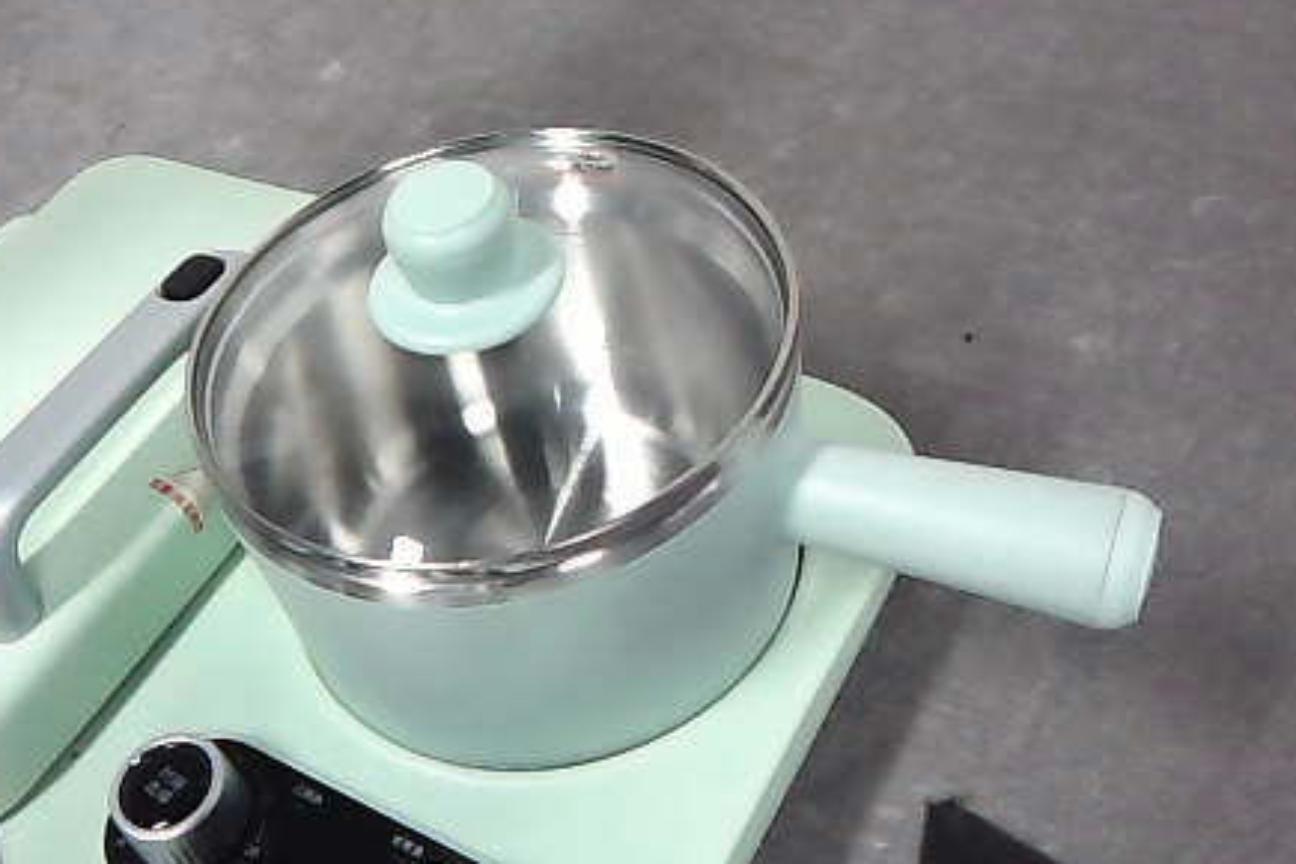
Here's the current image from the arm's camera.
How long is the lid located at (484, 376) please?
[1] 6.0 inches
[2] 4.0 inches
1
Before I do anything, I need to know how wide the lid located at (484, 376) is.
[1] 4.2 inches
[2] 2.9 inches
1
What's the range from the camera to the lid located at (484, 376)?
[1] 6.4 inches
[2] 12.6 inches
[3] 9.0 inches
2
